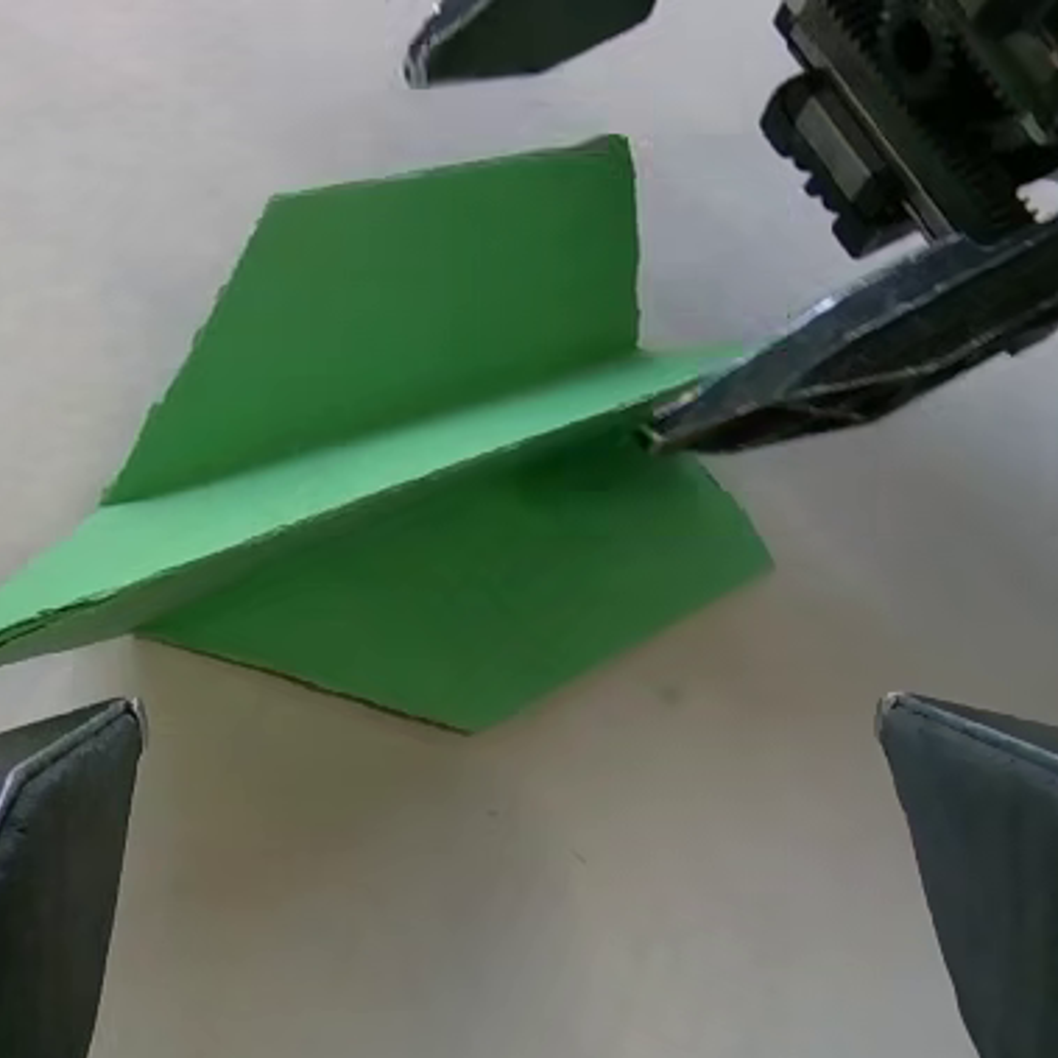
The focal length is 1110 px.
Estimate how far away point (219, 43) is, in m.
0.208
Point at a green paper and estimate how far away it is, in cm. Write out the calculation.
Position in the image: (383, 375)
Endpoints: (263, 217), (347, 692)
Apparent span = sqrt((347 - 263)**2 + (692 - 217)**2) = 482 px
True span ~ 6.4 cm
Distance = focal length * true span / apparent span = 1110 * 6.4 / 482 = 14.7 cm
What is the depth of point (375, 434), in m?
0.159
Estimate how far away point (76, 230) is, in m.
0.176
